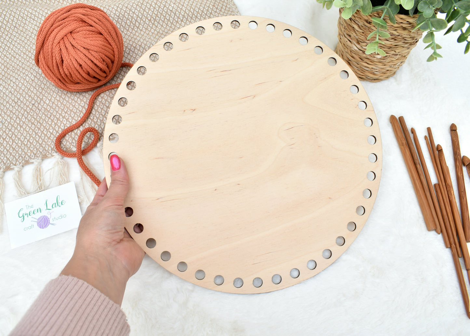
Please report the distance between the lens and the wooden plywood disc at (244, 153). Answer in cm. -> 39 centimeters
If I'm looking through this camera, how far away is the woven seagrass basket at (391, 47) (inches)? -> 16 inches
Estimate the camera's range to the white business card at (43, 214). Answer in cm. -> 42 centimeters
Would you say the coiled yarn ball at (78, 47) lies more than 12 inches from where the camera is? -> Yes
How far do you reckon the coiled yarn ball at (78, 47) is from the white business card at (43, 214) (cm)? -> 20 centimeters
